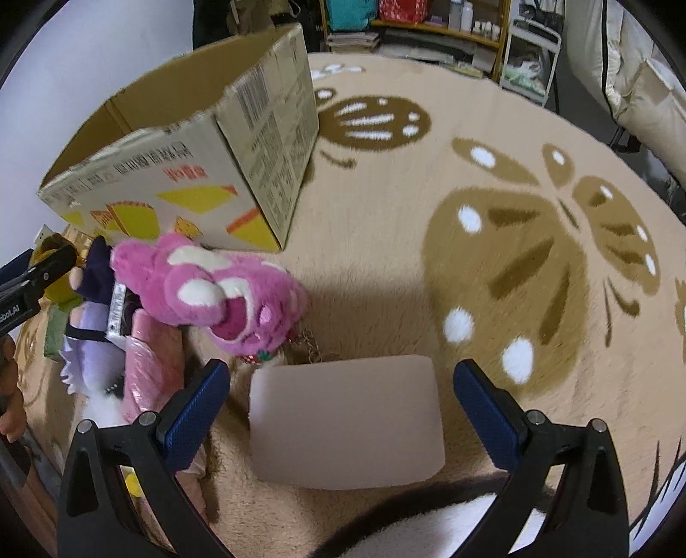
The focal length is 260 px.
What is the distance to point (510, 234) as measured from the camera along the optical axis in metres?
0.17

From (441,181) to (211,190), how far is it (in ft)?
0.55

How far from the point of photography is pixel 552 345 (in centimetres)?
13.0

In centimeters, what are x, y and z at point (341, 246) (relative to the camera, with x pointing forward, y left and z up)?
(17.2, 0.1, 2.5)

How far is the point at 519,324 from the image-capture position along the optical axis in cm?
13.9

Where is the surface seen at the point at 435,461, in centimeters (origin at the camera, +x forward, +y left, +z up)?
(7.8, -3.5, -6.5)

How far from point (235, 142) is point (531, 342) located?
19.5 centimetres

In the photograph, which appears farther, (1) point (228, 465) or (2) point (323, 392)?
(1) point (228, 465)

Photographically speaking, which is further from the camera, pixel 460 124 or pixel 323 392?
pixel 460 124

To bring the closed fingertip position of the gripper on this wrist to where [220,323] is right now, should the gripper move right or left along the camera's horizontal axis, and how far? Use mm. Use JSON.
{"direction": "left", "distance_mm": 57}

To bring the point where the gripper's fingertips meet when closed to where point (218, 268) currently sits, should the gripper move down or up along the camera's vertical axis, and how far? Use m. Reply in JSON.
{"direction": "up", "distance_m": 0.045}

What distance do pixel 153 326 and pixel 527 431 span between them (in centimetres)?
17.5

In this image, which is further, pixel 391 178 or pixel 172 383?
pixel 391 178

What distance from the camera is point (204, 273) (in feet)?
0.36

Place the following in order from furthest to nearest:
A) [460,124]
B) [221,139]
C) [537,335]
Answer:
[460,124] → [537,335] → [221,139]

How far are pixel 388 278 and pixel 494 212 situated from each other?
0.340 feet

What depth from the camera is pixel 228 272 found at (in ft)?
0.40

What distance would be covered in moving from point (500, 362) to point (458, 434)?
0.160 feet

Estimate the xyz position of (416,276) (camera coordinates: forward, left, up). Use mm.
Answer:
(159, -46, 5)

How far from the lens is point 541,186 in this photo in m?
0.18

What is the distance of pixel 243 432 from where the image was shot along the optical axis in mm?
128

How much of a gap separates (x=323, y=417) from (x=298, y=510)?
80 mm

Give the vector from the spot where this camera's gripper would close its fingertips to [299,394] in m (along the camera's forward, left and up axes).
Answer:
(-0.036, 0.017, -0.005)

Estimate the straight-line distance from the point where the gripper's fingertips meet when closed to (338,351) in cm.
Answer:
1.6

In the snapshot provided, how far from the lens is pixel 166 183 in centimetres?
11.0

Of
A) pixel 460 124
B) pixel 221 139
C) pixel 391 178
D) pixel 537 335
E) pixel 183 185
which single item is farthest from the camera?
pixel 460 124

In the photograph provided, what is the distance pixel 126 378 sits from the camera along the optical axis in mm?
97
